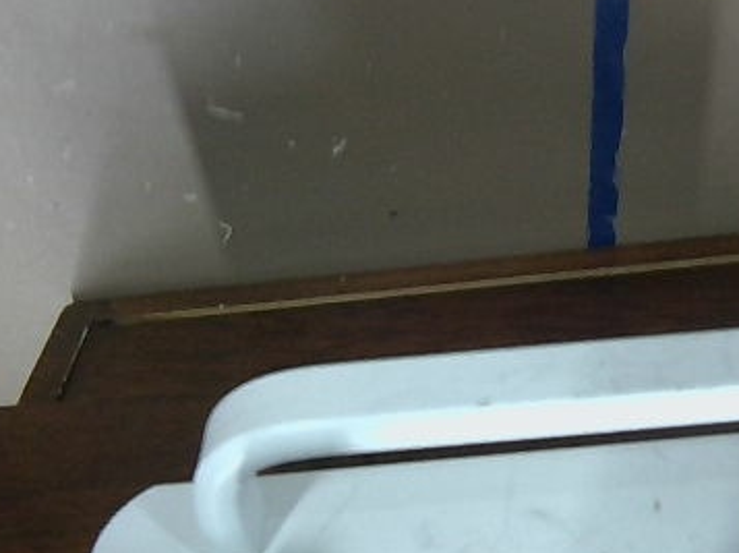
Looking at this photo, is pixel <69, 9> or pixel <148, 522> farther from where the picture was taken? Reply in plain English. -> Between pixel <69, 9> and pixel <148, 522>, the greater distance from the camera belongs to pixel <69, 9>.
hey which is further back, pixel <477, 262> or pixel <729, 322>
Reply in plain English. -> As for pixel <477, 262> and pixel <729, 322>, the farther away is pixel <477, 262>.
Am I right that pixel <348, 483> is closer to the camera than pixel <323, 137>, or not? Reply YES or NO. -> YES
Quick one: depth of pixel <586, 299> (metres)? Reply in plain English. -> From the viewpoint of this photo, pixel <586, 299> is 0.274 metres away.
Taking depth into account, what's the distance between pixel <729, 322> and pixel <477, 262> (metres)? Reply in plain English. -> The real-world distance between pixel <729, 322> and pixel <477, 262> is approximately 0.080 metres.
